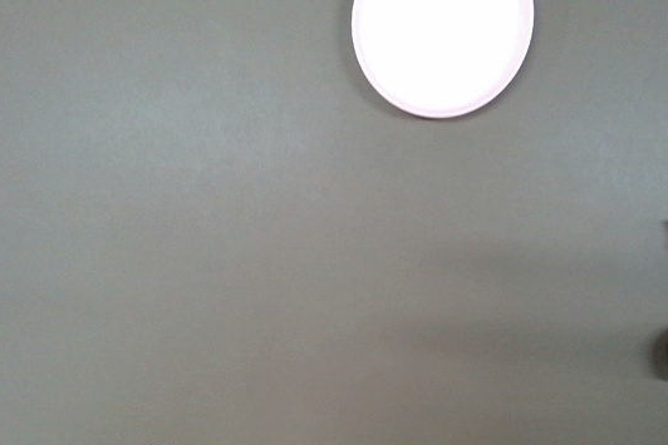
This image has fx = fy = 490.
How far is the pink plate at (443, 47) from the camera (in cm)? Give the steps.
True size: about 18.9 cm
Opposite edges: (355, 54), (526, 54)
Size in the image = 526 - 355 = 171 px
Distance = focal length * true size / size in the image = 490 * 18.9 / 171 = 54.2 cm
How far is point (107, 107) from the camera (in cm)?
58.4
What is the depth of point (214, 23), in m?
0.560
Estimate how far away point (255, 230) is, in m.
0.612
